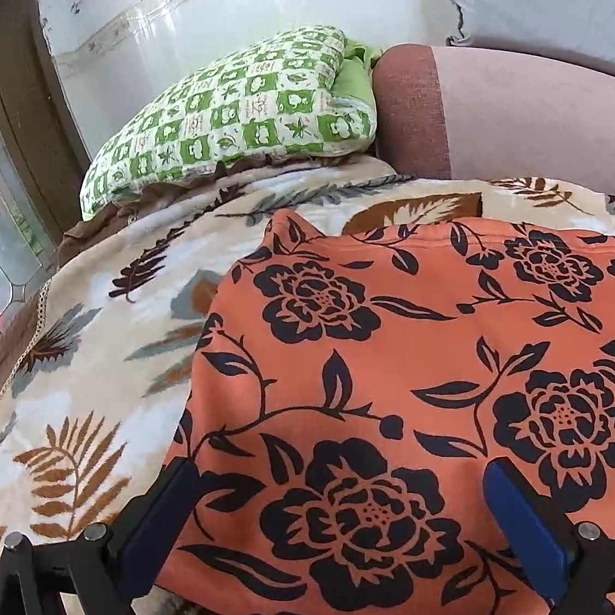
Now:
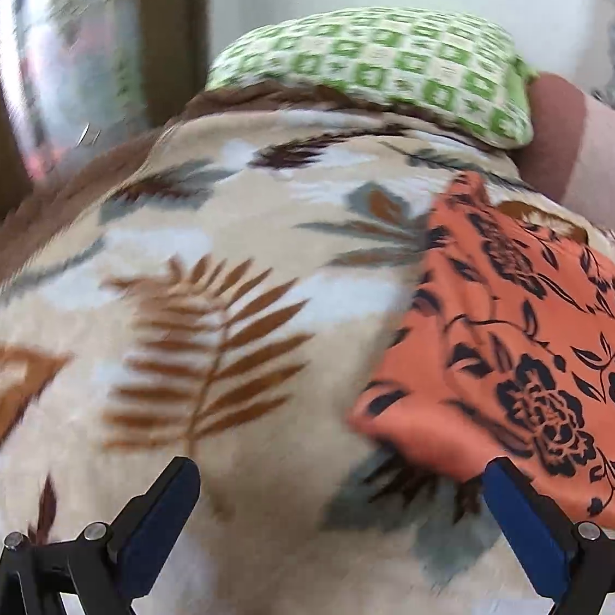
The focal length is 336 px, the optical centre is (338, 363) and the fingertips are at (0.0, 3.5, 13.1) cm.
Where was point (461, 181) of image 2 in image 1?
[268, 229]
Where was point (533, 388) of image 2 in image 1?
[339, 485]
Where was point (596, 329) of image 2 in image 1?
[471, 338]
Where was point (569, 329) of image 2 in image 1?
[416, 364]
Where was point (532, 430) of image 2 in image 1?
[319, 552]
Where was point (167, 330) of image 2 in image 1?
[48, 495]
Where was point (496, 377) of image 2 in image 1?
[267, 496]
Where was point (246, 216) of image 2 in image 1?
[97, 362]
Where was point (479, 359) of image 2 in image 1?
[231, 487]
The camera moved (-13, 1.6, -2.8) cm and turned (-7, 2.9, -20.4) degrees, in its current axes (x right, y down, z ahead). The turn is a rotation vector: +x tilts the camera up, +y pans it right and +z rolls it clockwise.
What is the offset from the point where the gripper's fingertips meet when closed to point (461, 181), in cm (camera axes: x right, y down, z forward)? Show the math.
In image 1: (268, 229)
Lens distortion: too large to triangulate
Depth by eye ≈ 25.1 cm
Right of the camera ≈ 10.9 cm
Down from the camera ≈ -16.1 cm
From the fingertips = (right, down, depth) - fingertips = (10.9, -16.1, 25.1) - (0.0, 3.5, 13.1) = (10.9, -19.6, 12.0) cm
Between the fingers? no
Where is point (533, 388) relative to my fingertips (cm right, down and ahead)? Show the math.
In image 1: (339, 485)
Lens distortion: too large to triangulate
Depth by eye ≈ 16.3 cm
Right of the camera ≈ 10.8 cm
Down from the camera ≈ 1.4 cm
From the fingertips = (right, down, depth) - fingertips = (10.8, 1.4, 16.3) - (0.0, 3.5, 13.1) = (10.8, -2.1, 3.2) cm
Between the fingers? no
